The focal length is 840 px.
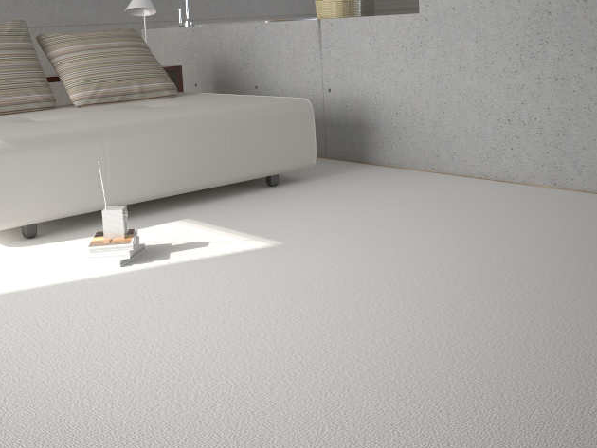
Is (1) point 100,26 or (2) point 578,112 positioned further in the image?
(1) point 100,26

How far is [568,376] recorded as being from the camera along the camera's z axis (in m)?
2.35

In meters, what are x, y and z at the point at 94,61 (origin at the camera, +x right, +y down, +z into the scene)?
(-1.38, -1.10, 5.56)

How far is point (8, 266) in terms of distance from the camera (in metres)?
3.72

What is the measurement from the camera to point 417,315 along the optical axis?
9.39 ft

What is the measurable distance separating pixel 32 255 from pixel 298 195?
63.0 inches

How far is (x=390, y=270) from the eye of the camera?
133 inches

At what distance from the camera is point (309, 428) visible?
2.14 meters

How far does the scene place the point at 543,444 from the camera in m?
2.01

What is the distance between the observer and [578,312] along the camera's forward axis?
282 centimetres

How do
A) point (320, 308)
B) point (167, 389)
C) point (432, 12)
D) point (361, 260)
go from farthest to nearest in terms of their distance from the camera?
point (432, 12) → point (361, 260) → point (320, 308) → point (167, 389)

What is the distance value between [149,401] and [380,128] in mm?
3610

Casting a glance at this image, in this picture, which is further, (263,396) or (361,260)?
(361,260)

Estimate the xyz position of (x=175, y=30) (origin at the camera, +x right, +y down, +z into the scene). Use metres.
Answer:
(-1.09, -1.71, 7.30)

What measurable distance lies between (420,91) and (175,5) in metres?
4.49

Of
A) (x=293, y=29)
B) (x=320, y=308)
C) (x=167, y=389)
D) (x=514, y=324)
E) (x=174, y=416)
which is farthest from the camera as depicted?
(x=293, y=29)

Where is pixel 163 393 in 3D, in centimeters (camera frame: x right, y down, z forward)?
(-37, 46, 238)

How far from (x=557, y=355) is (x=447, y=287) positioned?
0.69 metres

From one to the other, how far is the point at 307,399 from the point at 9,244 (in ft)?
7.62

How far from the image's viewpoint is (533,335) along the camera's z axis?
264 centimetres

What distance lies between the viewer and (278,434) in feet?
6.97

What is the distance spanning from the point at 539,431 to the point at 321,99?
13.8ft

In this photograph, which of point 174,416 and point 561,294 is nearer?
point 174,416
